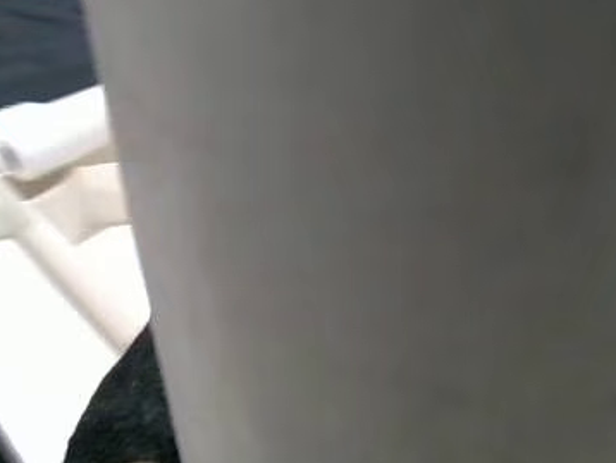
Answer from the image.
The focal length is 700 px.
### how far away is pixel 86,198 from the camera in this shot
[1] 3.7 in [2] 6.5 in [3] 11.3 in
3

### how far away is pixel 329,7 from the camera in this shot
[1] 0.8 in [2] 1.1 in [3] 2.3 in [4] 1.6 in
4

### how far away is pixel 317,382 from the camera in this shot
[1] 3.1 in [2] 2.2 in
2

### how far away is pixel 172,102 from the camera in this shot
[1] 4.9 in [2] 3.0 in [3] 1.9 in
3

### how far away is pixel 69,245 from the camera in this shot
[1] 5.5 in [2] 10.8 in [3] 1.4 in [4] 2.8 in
2

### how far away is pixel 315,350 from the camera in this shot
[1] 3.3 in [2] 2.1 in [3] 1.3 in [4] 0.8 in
2

